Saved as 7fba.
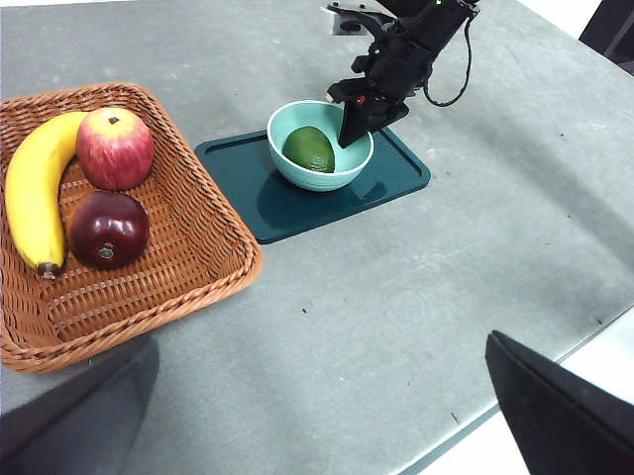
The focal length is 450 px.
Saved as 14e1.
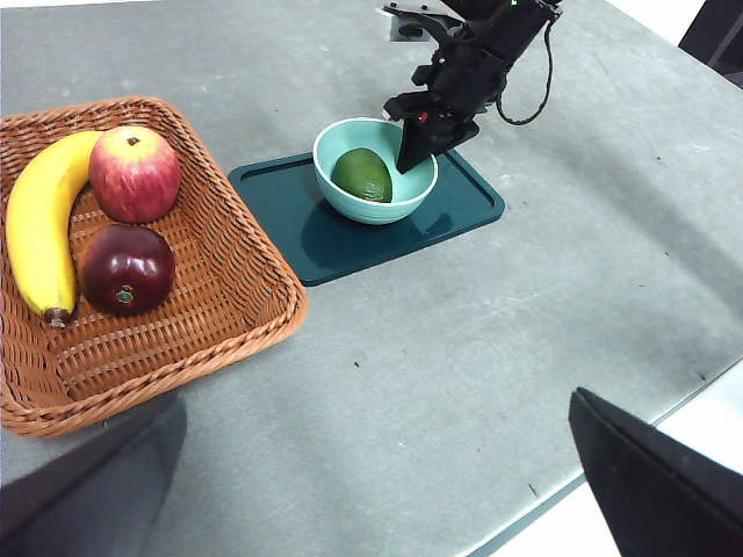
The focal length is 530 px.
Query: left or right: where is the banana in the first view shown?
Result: Left.
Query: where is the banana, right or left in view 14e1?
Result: Left.
